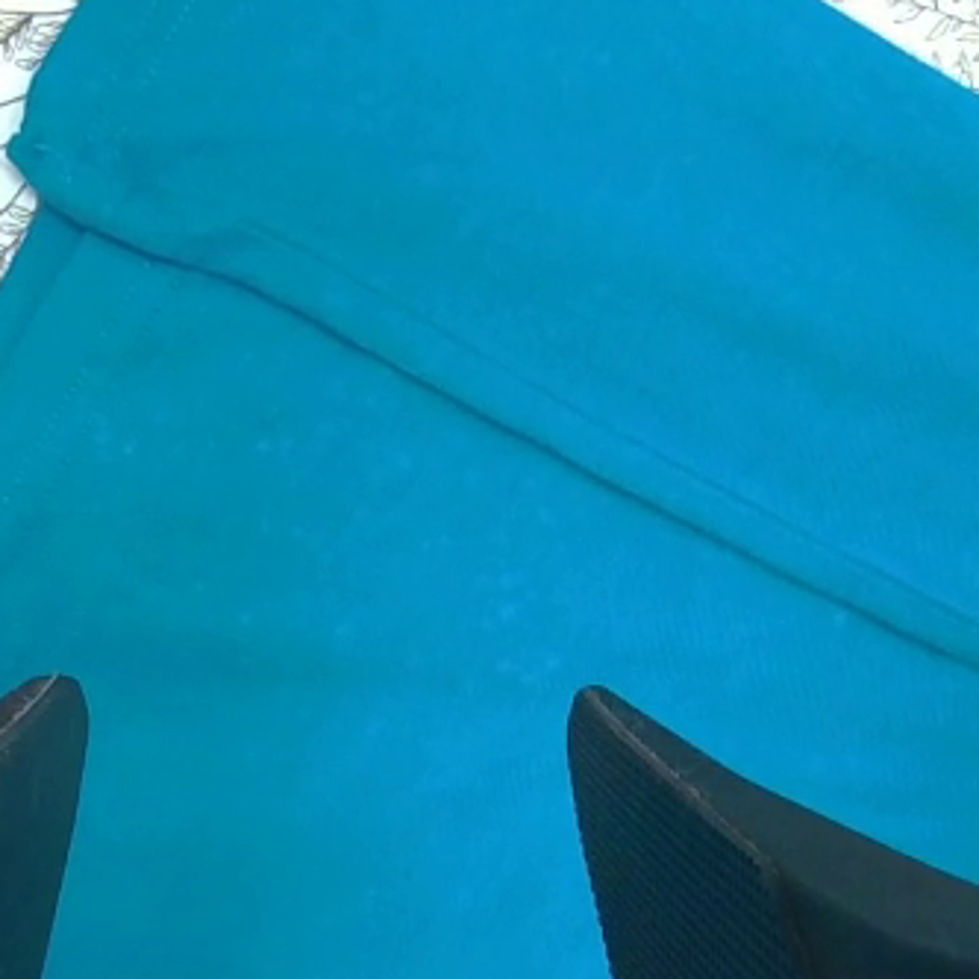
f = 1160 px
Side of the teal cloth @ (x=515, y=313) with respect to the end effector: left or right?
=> Right
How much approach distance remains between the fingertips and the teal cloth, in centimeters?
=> ~11.1 cm
